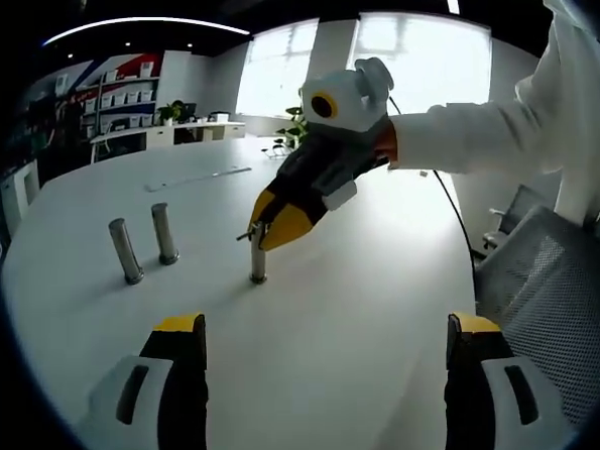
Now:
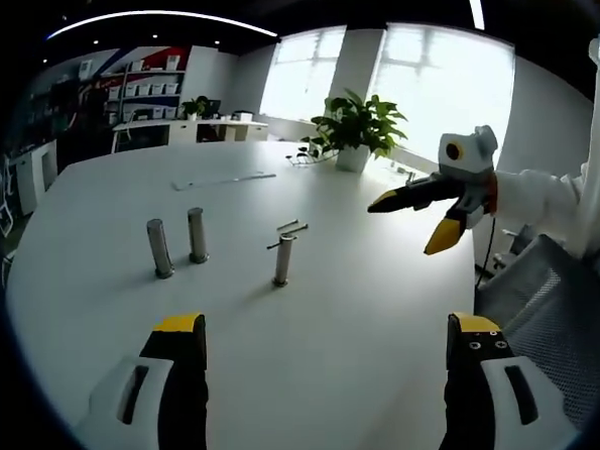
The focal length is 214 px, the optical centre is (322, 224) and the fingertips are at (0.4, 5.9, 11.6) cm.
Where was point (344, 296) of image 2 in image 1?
[329, 287]
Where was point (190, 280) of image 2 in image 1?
[161, 283]
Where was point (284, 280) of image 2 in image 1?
[263, 276]
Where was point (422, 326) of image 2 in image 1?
[419, 312]
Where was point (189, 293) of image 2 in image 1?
[162, 296]
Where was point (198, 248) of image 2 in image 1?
[166, 248]
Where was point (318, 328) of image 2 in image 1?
[304, 326]
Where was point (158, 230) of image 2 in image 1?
[121, 230]
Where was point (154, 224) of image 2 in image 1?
[117, 224]
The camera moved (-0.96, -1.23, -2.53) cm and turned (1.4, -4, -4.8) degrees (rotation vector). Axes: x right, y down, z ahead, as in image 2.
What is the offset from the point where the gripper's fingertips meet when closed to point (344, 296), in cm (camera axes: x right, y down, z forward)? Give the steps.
In image 1: (329, 287)
Lens distortion: small
Corrected for the turn = (329, 287) rotated by (-1.4, 4, 4.8) degrees = (339, 294)
Shift in x = 339 − 344 = -5 px, too small to triangulate
Depth by eye ≈ 24.0 cm
Right of the camera ≈ 2.6 cm
Down from the camera ≈ 8.4 cm
From the fingertips = (right, down, depth) − fingertips = (2.6, 8.4, 24.0) − (0.4, 5.9, 11.6) = (2.2, 2.5, 12.4) cm
If I closed now, would that point be between the fingertips? no
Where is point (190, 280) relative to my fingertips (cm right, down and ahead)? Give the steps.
In image 1: (161, 283)
Lens distortion: too large to triangulate
Depth by eye ≈ 19.7 cm
Right of the camera ≈ -14.5 cm
Down from the camera ≈ 6.2 cm
From the fingertips = (right, down, depth) − fingertips = (-14.5, 6.2, 19.7) − (0.4, 5.9, 11.6) = (-14.9, 0.3, 8.1) cm
If I closed now, would that point be between the fingertips? no
